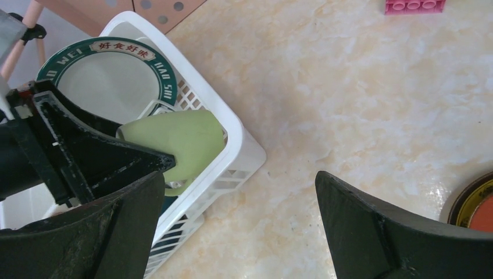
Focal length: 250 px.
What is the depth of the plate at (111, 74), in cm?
35.7
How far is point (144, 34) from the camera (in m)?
0.366
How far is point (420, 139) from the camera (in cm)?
29.3
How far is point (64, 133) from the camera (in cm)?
17.8
